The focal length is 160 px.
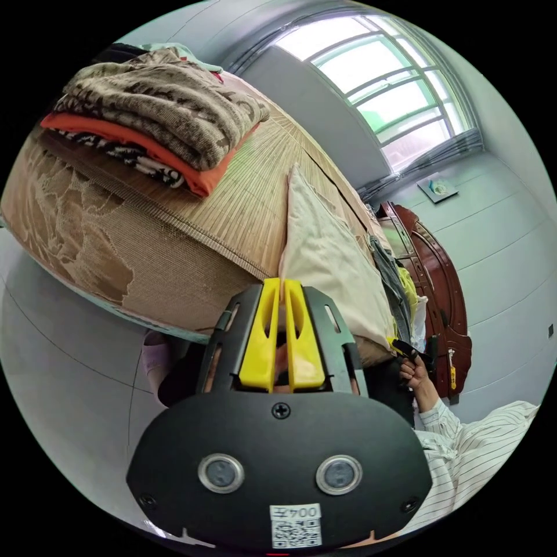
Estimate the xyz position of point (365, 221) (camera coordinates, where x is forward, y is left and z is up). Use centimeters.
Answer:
(125.0, -74.4, 53.1)

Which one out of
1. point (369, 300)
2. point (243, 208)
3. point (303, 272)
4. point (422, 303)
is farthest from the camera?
point (422, 303)

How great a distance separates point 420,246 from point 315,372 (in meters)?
2.321

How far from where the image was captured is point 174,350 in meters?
0.531

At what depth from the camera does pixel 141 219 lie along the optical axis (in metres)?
0.116

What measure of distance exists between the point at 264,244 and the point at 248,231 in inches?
1.06

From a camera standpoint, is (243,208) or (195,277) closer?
(195,277)

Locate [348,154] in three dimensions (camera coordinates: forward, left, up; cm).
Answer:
(185.3, -101.3, 189.9)

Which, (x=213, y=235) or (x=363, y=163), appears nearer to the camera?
(x=213, y=235)

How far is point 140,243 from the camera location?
5.00 inches

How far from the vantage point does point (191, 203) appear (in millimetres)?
149

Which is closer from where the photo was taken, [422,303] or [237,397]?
[237,397]

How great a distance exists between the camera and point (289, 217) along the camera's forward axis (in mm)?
264

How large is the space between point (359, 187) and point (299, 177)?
8.767 feet

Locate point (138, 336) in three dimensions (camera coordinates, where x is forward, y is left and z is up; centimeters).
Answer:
(47.7, 55.4, -20.7)

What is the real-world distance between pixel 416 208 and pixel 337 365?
292.0 cm

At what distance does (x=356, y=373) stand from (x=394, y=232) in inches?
90.59

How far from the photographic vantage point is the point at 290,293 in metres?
0.114

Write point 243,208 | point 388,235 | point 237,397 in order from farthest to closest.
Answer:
point 388,235 → point 243,208 → point 237,397

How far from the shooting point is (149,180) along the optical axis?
118 mm

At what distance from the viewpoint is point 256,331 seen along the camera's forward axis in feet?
0.267

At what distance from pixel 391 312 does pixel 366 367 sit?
31.8 cm

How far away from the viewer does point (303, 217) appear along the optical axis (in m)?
0.293
